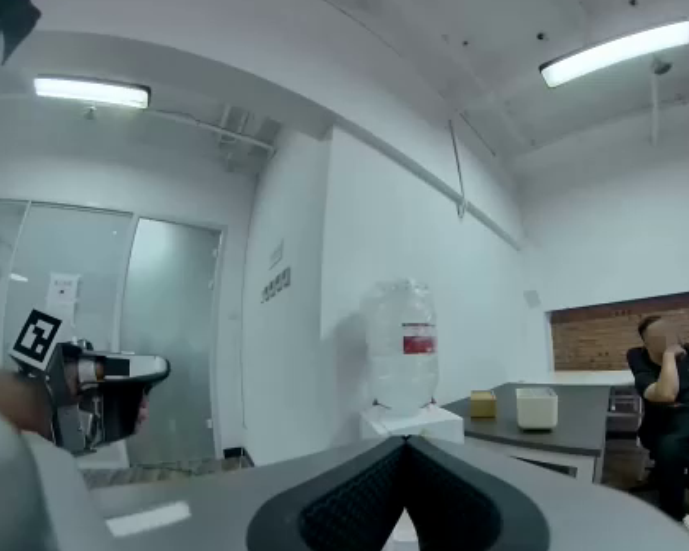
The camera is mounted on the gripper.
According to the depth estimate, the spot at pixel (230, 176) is 2.94 metres from the camera.
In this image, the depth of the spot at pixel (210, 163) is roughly 2.87 metres.
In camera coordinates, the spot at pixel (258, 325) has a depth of 1.75 metres.
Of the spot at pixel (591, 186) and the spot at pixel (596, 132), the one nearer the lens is the spot at pixel (596, 132).
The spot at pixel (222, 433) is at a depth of 2.11 metres.
